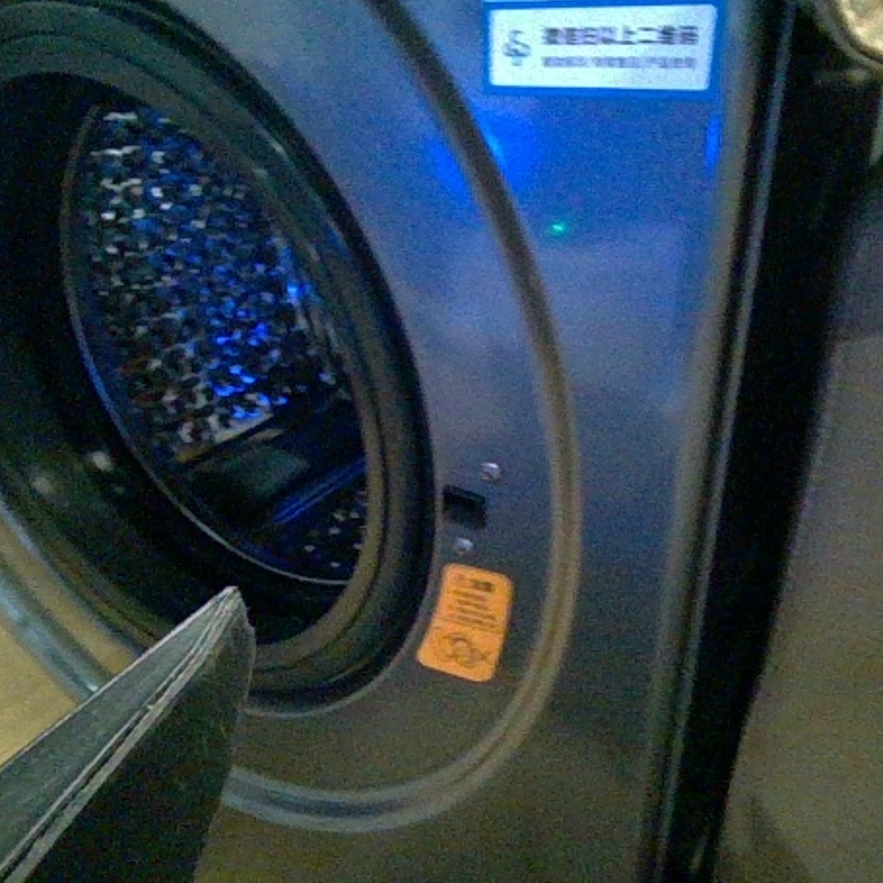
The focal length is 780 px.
1. how much further does the gripper need to advance to be level with the orange sticker
Answer in cm. No need to be exact.
17 centimeters
2. Is the orange sticker on the gripper's right or left side?
left
3. For pointing straight at the orange sticker, is the needed shift up or down in the camera frame?
down
